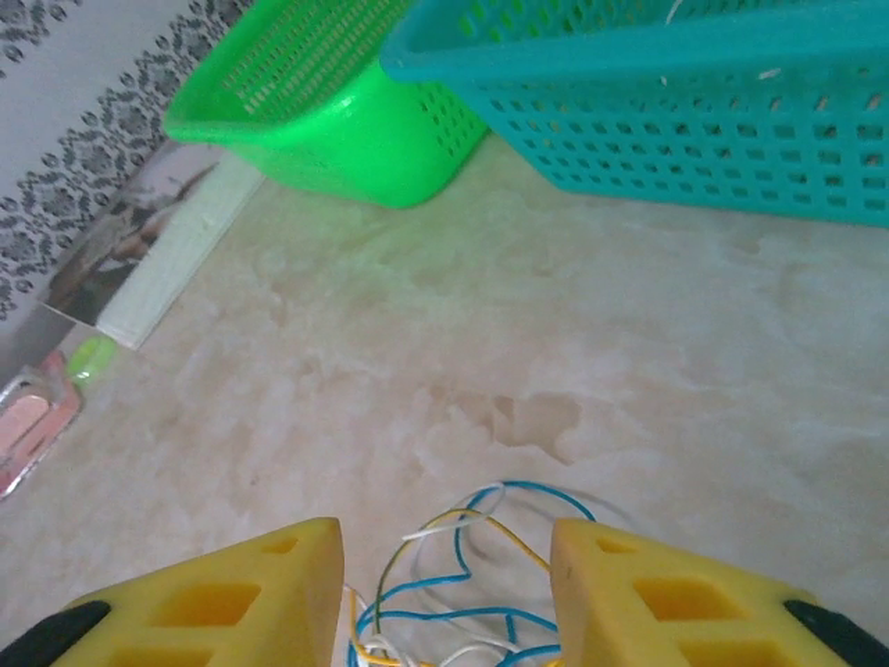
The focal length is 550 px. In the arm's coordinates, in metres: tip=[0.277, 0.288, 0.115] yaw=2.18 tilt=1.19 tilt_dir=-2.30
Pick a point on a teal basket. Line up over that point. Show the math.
Teal basket: pixel (742, 104)
Going straight down, the gripper lands at: (621, 644)
Error right in the picture: about 0.083 m
Error up in the picture: about 0.120 m
Picture right, in the arm's axes = (cos(yaw), sin(yaw)) = (cos(2.18), sin(2.18)) = (-0.572, 0.820)
Picture up, in the arm's axes = (-sin(yaw), cos(yaw)) = (-0.820, -0.572)
Move = error right * picture right + error up * picture up = 0.083 * (-0.572, 0.820) + 0.120 * (-0.820, -0.572) = (-0.146, -0.001) m
New position = tip + move = (0.277, 0.288) + (-0.146, -0.001) = (0.131, 0.287) m
Distance to move = sqrt((-0.146)^2 + (-0.001)^2) = 0.146 m
Already lined up (within 0.02 m)? 0.146 >= 0.02, so no
